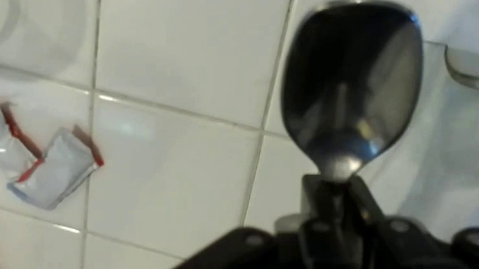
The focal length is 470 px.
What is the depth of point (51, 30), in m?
0.291
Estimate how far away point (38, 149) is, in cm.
32.8
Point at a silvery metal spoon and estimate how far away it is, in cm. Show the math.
Pixel: (351, 83)
Opposite edges: (352, 1), (352, 176)
Size in pixels = 176 − 1 = 175 px
True size ≈ 5.8 cm
Depth = focal length × true size ÷ size in pixels = 470 × 5.8 ÷ 175 = 15.6 cm
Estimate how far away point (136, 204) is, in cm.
33.1
